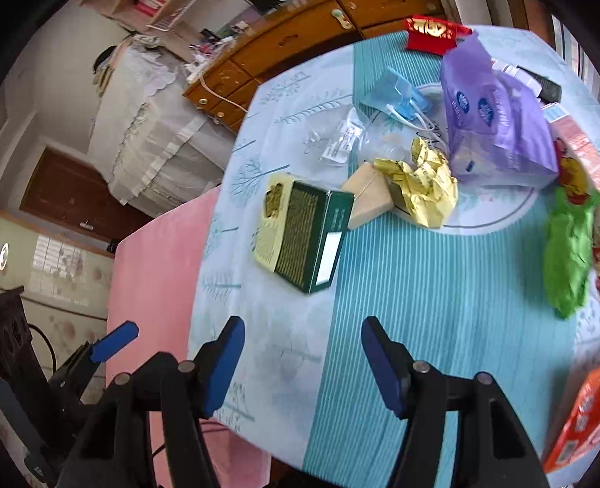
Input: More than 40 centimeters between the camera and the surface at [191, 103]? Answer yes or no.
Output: Yes
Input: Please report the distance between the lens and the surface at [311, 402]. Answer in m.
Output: ~0.186 meters
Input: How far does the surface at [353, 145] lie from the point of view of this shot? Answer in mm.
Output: ~249 millimeters
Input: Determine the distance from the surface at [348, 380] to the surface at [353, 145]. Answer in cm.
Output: ~24.6 centimeters
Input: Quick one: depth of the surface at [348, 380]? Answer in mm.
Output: ~175 millimeters
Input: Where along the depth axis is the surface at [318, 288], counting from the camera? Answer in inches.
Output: ~8.1 inches
